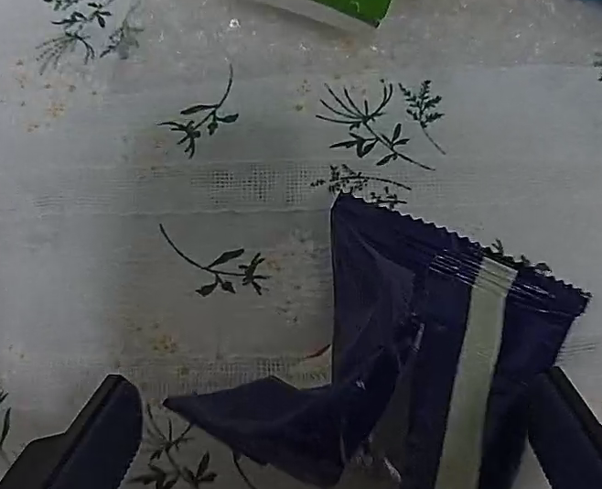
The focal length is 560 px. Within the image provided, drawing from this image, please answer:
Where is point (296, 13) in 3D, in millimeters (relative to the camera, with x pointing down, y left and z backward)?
(-65, 2, -151)

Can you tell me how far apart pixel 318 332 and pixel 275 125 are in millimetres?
57

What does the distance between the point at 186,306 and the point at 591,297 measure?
0.352 ft

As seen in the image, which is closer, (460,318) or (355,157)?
(460,318)

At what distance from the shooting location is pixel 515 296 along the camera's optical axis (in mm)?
130

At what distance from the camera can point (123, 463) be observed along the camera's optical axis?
102 millimetres

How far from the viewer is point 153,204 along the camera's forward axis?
144 mm

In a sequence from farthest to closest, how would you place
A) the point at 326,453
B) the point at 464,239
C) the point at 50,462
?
the point at 464,239 > the point at 326,453 > the point at 50,462

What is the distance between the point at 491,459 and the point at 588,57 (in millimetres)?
133

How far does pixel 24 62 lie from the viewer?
6.21 inches

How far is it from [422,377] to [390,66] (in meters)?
0.092

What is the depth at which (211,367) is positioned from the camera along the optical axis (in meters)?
0.132

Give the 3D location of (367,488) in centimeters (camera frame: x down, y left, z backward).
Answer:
(5.8, -1.5, -12.4)

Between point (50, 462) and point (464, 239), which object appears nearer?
point (50, 462)

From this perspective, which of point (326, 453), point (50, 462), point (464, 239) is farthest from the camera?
point (464, 239)

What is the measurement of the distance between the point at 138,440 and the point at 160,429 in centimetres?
1.6

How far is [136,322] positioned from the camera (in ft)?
0.443

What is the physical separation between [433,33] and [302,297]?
92 millimetres

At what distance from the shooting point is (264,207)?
0.476 feet

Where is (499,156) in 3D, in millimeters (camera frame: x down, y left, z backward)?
(-25, -56, -151)

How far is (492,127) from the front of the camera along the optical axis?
0.505 feet

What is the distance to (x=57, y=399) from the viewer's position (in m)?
0.128

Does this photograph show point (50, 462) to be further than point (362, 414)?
No
